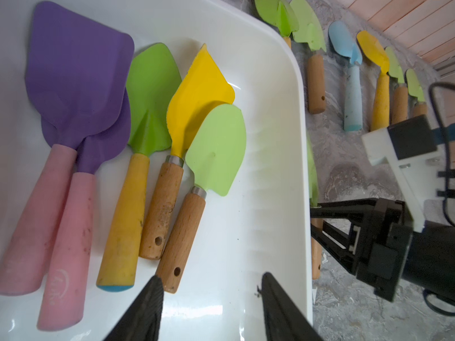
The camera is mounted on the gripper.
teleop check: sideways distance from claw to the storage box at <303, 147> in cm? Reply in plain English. Estimate: 8.6 centimeters to the right.
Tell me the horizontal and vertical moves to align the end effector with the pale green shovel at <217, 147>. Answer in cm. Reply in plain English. Move 0.5 centimeters to the right and 2.2 centimeters up.
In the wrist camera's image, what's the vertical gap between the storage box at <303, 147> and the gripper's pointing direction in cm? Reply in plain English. Around 2.8 centimeters up, I think.
